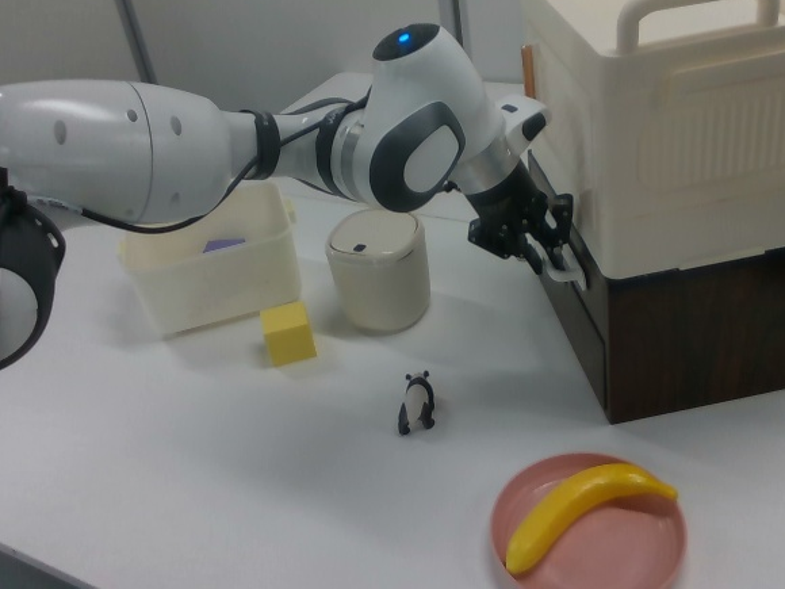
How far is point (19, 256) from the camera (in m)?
0.519
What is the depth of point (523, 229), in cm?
95.1
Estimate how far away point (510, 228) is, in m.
0.944
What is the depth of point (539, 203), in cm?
91.7
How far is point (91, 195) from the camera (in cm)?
58.1
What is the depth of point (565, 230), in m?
0.943
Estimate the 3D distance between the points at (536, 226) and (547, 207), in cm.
2.8
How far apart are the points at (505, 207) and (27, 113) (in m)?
0.489
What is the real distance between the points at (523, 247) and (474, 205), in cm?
10.7
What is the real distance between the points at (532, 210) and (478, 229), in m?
0.076
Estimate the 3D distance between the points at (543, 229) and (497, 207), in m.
0.089
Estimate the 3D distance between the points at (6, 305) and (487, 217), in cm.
52.2
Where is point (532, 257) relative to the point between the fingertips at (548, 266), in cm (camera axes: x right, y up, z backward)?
-2.2, 1.0, 1.4
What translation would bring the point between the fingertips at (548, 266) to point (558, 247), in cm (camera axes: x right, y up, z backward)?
0.8, 2.3, 2.6
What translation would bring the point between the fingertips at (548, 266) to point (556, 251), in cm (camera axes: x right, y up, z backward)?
0.5, 1.8, 3.3
